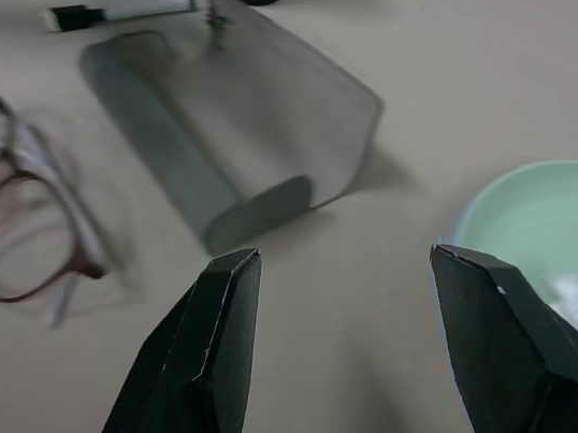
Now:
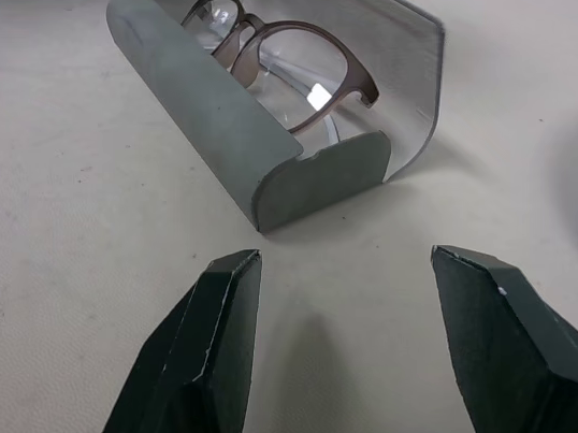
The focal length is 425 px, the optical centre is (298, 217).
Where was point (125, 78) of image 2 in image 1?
[87, 118]
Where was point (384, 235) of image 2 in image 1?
[271, 274]
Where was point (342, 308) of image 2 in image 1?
hidden
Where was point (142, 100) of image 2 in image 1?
[98, 140]
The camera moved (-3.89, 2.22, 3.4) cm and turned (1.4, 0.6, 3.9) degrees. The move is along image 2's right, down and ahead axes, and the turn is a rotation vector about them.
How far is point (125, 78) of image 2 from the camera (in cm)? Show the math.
Match in image 1: (87, 118)
Lens distortion: small
With the camera's turn undone = (87, 118) rotated by (-1.4, -0.6, -3.9) degrees = (77, 143)
Disparity in y = 143 - 78 = 65 px
Pixels from centre = 143 - 217 = -74 px
Depth = (focal length * move down - pixels from centre * move ahead) / disparity = (425 * 2.22 - (-74) * 3.4) / 65 = (943.5 - (-251.6)) / 65 = 1195.1 / 65 = 18.4 cm
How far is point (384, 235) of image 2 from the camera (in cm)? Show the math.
Match in image 1: (271, 274)
Lens distortion: small
With the camera's turn undone = (271, 274) rotated by (-1.4, -0.6, -3.9) degrees = (271, 287)
Disparity in x = 271 - 384 = -113 px
Pixels from centre = 271 - 298 = -27 px
Depth = (focal length * move right - pixels from centre * move ahead) / disparity = (425 * (-3.89) - (-27) * 3.4) / (-113) = (-1653.25 - (-91.8)) / (-113) = -1561.45 / (-113) = 13.8 cm
